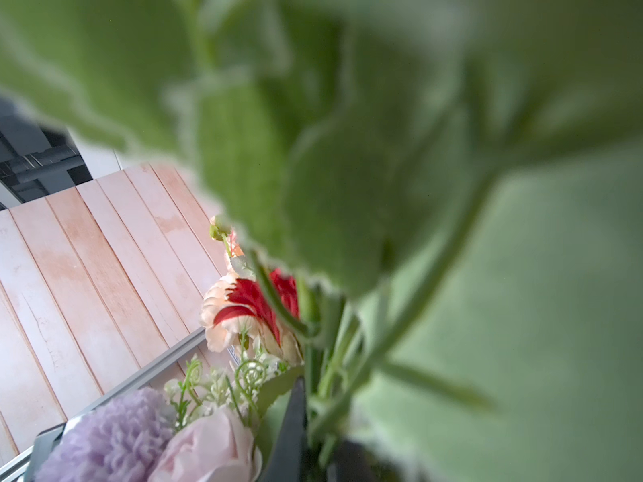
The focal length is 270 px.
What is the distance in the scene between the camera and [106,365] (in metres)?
0.577

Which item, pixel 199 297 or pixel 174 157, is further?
pixel 199 297

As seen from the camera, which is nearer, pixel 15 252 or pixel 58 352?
pixel 58 352

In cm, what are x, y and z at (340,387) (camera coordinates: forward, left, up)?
(7.0, -0.5, -3.5)

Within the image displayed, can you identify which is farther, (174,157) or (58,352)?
(58,352)

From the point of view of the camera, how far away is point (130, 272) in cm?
66.4

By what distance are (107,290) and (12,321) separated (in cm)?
17.0

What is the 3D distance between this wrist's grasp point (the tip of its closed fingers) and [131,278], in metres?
0.738

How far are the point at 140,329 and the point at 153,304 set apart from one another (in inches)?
2.34

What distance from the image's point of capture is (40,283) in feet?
1.936

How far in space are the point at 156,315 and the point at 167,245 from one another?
0.175m

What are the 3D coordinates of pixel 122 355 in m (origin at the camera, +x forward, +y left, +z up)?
(0.595, 0.450, -0.242)

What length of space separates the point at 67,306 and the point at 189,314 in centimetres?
25.9

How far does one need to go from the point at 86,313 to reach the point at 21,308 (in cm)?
12.1

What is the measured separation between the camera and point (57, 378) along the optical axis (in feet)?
1.776

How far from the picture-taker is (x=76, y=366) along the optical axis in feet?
1.834

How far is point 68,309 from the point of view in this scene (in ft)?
1.940

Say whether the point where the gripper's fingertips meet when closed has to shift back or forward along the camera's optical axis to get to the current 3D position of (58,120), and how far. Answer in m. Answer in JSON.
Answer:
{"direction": "back", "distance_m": 0.042}

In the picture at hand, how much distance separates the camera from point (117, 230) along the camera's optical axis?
2.267 ft

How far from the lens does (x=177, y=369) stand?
613mm

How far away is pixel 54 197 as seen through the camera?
668 millimetres

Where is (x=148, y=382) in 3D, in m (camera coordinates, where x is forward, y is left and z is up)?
(0.578, 0.378, -0.290)

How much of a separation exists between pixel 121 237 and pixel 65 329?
0.751 ft

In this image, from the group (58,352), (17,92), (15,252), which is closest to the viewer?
(17,92)

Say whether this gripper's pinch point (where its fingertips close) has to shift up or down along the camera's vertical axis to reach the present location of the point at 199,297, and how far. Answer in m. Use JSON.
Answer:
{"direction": "down", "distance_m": 0.089}

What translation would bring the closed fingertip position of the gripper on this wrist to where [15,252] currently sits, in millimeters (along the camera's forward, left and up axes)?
(500, 707, 24)

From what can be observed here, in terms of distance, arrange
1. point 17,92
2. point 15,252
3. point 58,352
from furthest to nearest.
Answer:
point 15,252
point 58,352
point 17,92
